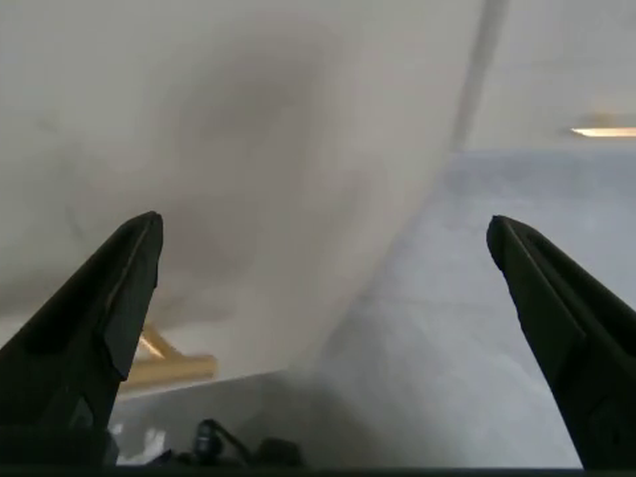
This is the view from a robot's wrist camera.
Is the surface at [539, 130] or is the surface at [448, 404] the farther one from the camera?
the surface at [448, 404]
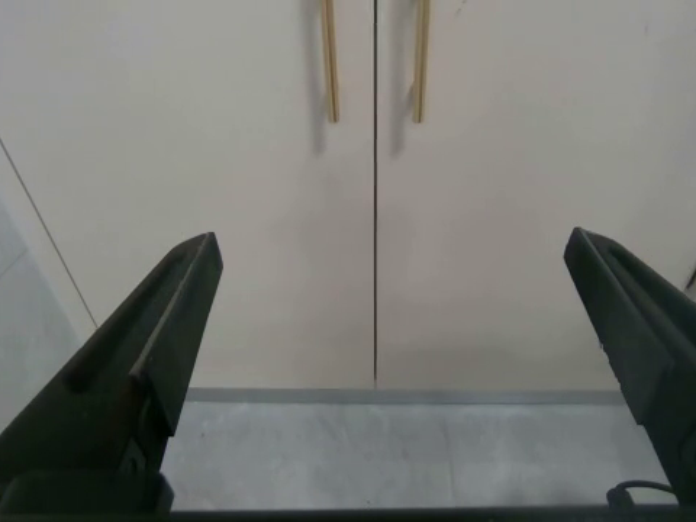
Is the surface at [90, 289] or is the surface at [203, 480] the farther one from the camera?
the surface at [203, 480]
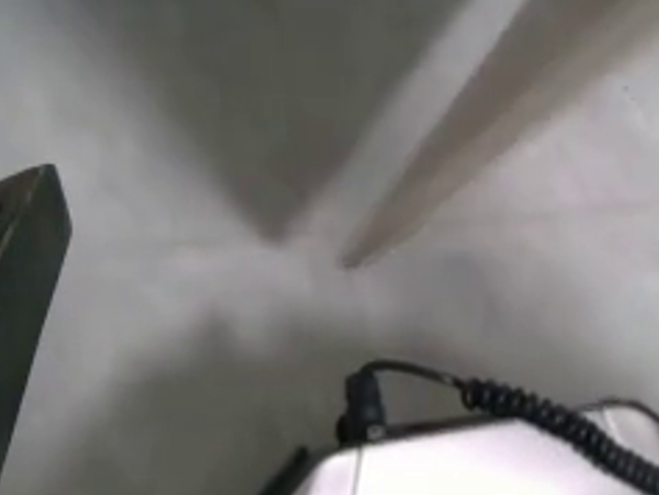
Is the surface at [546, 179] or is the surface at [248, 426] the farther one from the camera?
the surface at [546, 179]
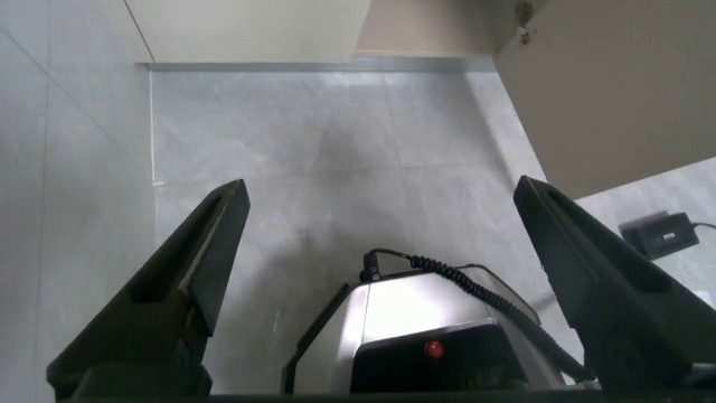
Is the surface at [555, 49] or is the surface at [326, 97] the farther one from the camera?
the surface at [326, 97]
